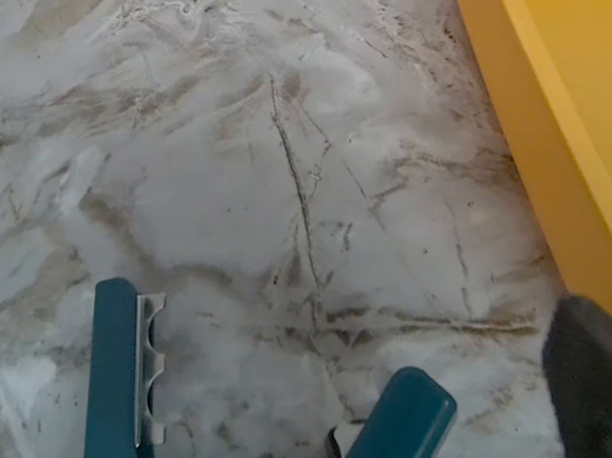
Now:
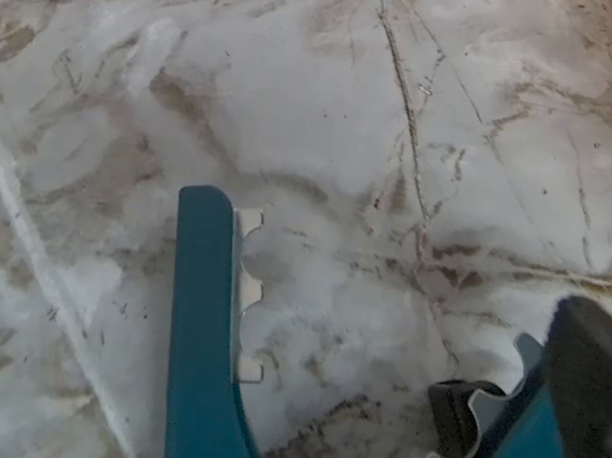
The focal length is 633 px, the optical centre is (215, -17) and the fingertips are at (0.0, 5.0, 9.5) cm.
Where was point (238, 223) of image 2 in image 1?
[145, 306]
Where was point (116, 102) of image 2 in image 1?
[50, 222]
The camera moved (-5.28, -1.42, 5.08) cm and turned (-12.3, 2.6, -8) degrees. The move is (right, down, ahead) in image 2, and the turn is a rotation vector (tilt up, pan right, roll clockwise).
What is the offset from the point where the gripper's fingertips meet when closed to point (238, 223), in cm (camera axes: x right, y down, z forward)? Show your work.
Match in image 1: (145, 306)
Lens distortion: small
Without the rotation = (145, 306) rotated by (12.3, -2.6, 8) degrees = (90, 138)
Parallax in x = 90 - 238 = -148 px
Pixels from centre = 90 - 215 = -125 px
Depth = (focal length * move right - pixels from centre * move ahead) / parallax = (633 * (-5.28) - (-125) * 5.08) / (-148) = (-3342.24 - (-635)) / (-148) = -2707.24 / (-148) = 18.3 cm
Right of the camera ≈ 0.7 cm
Down from the camera ≈ 6.4 cm
Offset = (right, down, depth) - fingertips = (0.7, 6.4, 18.3) - (0.0, 5.0, 9.5) = (0.7, 1.4, 8.8) cm
Between the fingers? no
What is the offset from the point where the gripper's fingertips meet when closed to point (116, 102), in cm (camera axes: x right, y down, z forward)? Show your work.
Match in image 1: (50, 222)
Lens distortion: small
Without the rotation = (50, 222) rotated by (12.3, -2.6, 8) degrees = (7, 53)
Parallax in x = 7 - 116 = -109 px
Pixels from centre = 7 - 215 = -208 px
Depth = (focal length * move right - pixels from centre * move ahead) / parallax = (633 * (-5.28) - (-208) * 5.08) / (-109) = (-3342.24 - (-1056.64)) / (-109) = -2285.6 / (-109) = 21.0 cm
Right of the camera ≈ -3.3 cm
Down from the camera ≈ 3.7 cm
Offset = (right, down, depth) - fingertips = (-3.3, 3.7, 21.0) - (0.0, 5.0, 9.5) = (-3.3, -1.3, 11.5) cm
Between the fingers? no
